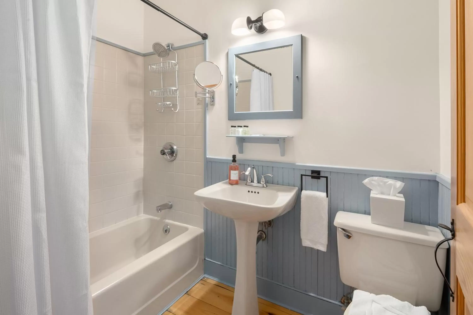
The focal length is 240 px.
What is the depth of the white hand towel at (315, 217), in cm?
144.8
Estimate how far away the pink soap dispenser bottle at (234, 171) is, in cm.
175.2
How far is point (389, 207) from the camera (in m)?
1.202
